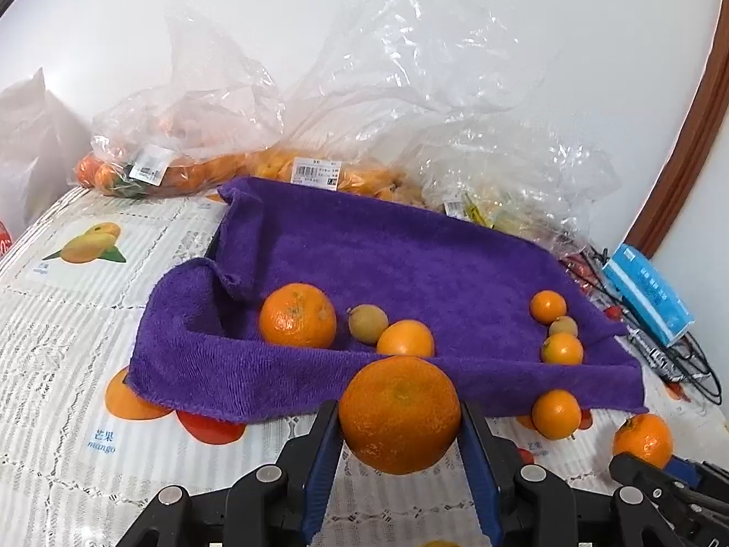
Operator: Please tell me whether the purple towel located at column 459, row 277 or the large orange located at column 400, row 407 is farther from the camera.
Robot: The purple towel lies farther out.
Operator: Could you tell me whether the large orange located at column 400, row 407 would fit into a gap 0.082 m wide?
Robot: Yes.
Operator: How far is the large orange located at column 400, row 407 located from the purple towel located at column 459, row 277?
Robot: They're about 23.2 cm apart.
